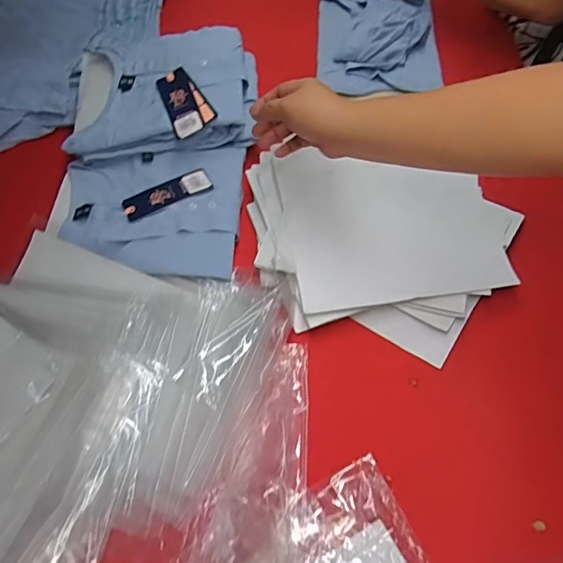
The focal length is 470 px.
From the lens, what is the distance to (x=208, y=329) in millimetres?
528

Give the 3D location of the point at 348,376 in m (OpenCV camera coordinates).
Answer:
(0.075, 0.107, 0.532)

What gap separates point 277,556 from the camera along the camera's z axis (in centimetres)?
43.9

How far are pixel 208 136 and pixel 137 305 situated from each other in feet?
0.86

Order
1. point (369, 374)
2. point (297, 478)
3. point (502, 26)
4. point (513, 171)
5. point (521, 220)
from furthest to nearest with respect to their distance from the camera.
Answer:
point (502, 26) > point (521, 220) > point (369, 374) > point (297, 478) > point (513, 171)

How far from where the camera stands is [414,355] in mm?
540

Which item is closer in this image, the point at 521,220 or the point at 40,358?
the point at 40,358

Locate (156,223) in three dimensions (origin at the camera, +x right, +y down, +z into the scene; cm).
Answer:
(-16.1, -7.5, 60.3)

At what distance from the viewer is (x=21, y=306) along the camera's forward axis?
56.3 centimetres

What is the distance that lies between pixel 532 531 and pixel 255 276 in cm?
39.0

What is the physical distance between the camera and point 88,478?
1.472ft

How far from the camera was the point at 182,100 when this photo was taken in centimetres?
65.6

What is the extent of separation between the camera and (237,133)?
659 mm

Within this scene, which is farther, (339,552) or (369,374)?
(369,374)

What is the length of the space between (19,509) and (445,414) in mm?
427

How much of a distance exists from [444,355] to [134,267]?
37.8 cm

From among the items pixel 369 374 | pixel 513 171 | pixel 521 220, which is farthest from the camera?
pixel 521 220

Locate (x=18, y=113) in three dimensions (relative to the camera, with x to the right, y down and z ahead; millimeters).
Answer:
(-408, -261, 722)

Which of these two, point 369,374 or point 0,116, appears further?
point 0,116

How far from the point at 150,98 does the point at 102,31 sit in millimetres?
282

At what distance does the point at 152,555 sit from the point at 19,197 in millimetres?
499

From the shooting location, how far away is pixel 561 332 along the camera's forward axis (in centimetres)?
54.4

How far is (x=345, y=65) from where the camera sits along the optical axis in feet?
2.57
